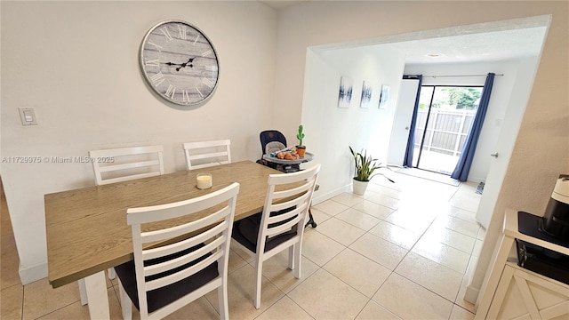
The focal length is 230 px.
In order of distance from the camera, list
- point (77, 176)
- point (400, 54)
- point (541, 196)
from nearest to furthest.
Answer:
point (541, 196)
point (77, 176)
point (400, 54)

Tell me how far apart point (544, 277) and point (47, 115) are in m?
3.15

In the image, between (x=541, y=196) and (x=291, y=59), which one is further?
(x=291, y=59)

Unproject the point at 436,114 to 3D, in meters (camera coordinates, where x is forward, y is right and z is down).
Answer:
(5.38, 3.58, -1.07)

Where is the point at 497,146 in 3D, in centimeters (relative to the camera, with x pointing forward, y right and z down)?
(285, 264, -17)

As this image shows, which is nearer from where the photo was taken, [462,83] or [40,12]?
[40,12]

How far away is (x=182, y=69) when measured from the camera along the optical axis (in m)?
2.11

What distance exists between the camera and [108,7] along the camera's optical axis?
169cm

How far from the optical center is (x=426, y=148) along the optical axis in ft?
18.9

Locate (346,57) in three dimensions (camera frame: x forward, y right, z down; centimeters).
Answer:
(306, 83, -137)

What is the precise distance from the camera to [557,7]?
128 centimetres

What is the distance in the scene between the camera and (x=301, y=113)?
2.72m

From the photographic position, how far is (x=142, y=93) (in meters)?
1.95

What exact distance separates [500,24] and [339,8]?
1258 millimetres

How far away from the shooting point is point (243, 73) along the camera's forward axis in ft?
8.57

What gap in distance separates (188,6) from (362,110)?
274 cm

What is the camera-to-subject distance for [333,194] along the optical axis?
355 cm

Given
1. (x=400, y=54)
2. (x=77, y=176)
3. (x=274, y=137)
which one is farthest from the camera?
(x=400, y=54)

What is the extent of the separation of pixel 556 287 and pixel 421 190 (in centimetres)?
313

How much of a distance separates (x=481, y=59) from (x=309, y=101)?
374cm

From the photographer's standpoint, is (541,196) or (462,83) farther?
(462,83)

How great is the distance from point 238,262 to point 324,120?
1.99m

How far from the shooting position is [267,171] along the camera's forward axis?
2.14 meters
